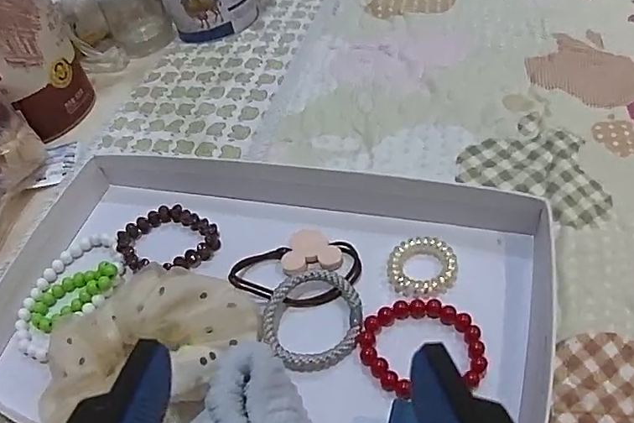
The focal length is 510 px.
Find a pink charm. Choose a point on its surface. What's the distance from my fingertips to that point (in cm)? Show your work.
Where the fingertips would meet: pixel (289, 360), depth: about 12.9 cm
Pink charm: pixel (310, 248), depth: about 32.0 cm
Ahead = object depth - fingertip depth = 32.0 - 12.9 = 19.1 cm
Right of the fingertips: about 1.5 cm
Down from the fingertips: about -1.8 cm
Distance = sqrt(ahead^2 + right^2 + down^2) = sqrt(19.1^2 + 1.5^2 + (-1.8)^2) = 19.2 cm
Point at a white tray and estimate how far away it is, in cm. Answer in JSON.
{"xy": [497, 233], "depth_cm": 30.5}
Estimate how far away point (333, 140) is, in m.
0.399
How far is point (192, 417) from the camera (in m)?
0.262
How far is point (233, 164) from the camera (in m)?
0.354
